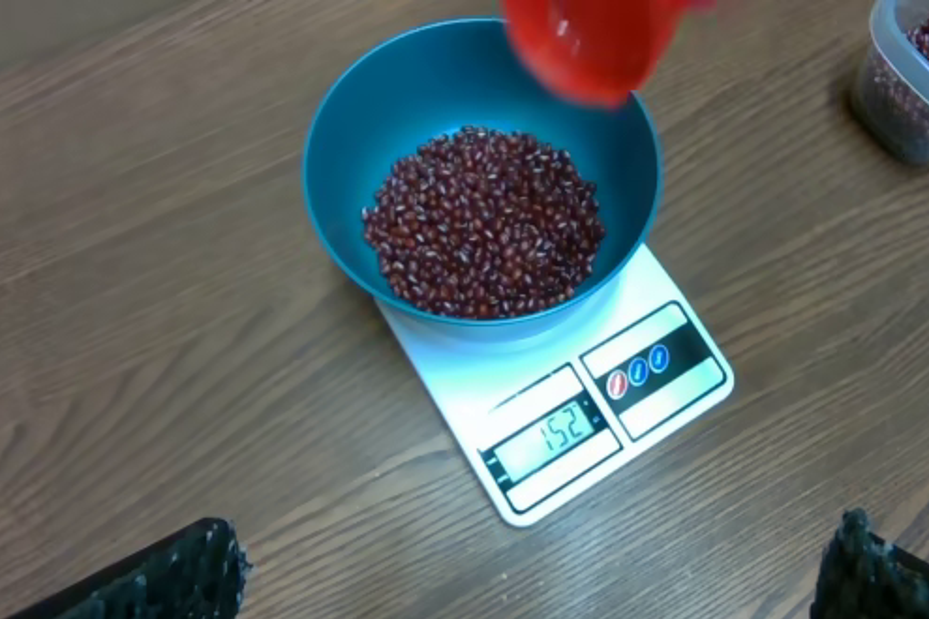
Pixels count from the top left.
<question>Along the direction of approach, how far does the white scale @ column 560, row 402 lie ahead of the tips in cm? Leave out the unit.</question>
<answer>21.3</answer>
<question>What is the depth gap between the gripper fingertips and the blue bowl @ column 443, row 81, along the approach direction only in cm? Leave out the unit.</question>
<answer>29.1</answer>
<question>Based on this wrist cam shot, is the blue bowl @ column 443, row 81 left of where the TCP is now?</question>
<answer>Yes</answer>
<question>Camera frame question: should the TCP go up or down to point at the blue bowl @ column 443, row 81?</question>
<answer>up</answer>
<question>Camera view: the white scale @ column 560, row 402 left or right of the gripper?</question>
<answer>right</answer>
